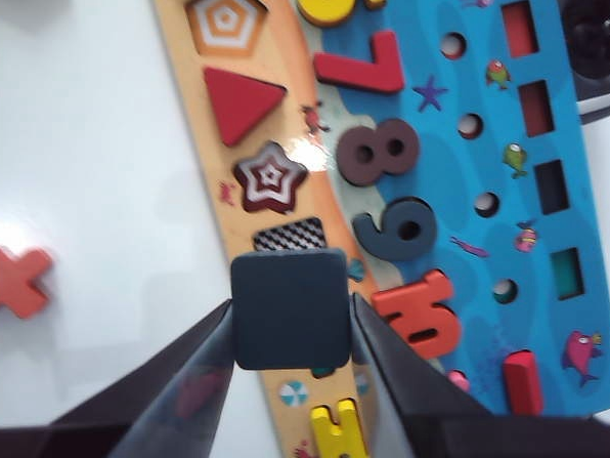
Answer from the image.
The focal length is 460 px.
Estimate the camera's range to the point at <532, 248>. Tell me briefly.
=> Depth: 8.6 inches.
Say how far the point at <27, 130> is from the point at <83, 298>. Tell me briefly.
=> It's about 2.9 inches.
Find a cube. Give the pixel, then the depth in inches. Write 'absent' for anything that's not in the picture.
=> <291, 308>, 4.8 inches
